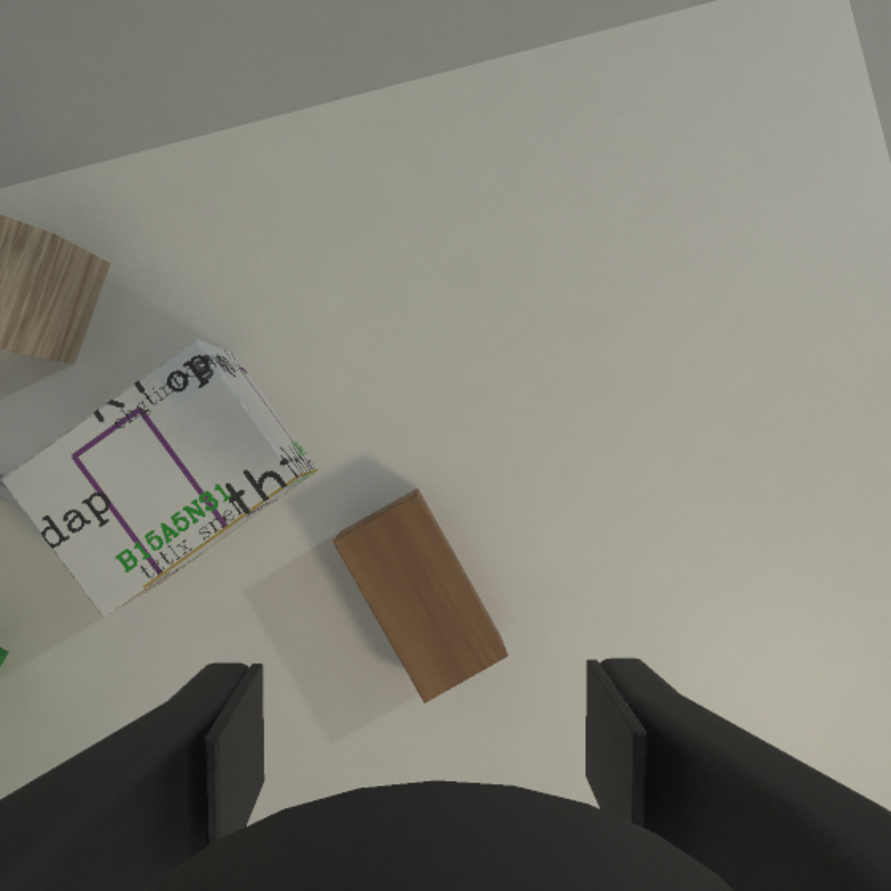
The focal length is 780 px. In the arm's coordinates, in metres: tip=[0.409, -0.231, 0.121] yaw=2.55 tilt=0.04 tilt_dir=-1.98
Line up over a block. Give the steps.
Block: pixel (420, 595)
Going straight down, the gripper lands at: (425, 591)
Error right in the picture ≈ -0.002 m
Error up in the picture ≈ -0.001 m
Picture right, in the arm's axes = (cos(yaw), sin(yaw)) = (cos(2.55), sin(2.55)) = (-0.830, 0.558)
Picture up, in the arm's axes = (-sin(yaw), cos(yaw)) = (-0.558, -0.830)
Move = error right · picture right + error up · picture up = -0.002 · (-0.830, 0.558) + (-0.001) · (-0.558, -0.830) = (0.002, 0.000) m
Goal = tip + move = (0.409, -0.231) + (0.002, 0.000) = (0.411, -0.231) m
Distance to move = √(0.002² + 0.000²) = 0.002 m
Lined up already (within 0.02 m)? 0.002 < 0.02, so yes
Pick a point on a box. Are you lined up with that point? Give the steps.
Box: pixel (159, 474)
Going straight down, the gripper lands at: (425, 591)
Error right in the picture ≈ -0.083 m
Error up in the picture ≈ 0.041 m
Picture right, in the arm's axes = (cos(yaw), sin(yaw)) = (cos(2.55), sin(2.55)) = (-0.830, 0.558)
Picture up, in the arm's axes = (-sin(yaw), cos(yaw)) = (-0.558, -0.830)
Move = error right · picture right + error up · picture up = -0.083 · (-0.830, 0.558) + 0.041 · (-0.558, -0.830) = (0.046, -0.080) m
Goal = tip + move = (0.409, -0.231) + (0.046, -0.080) = (0.455, -0.311) m
Distance to move = √(0.046² + (-0.080)²) = 0.092 m
Lined up (within 0.02 m)? 0.092 ≥ 0.02, so no
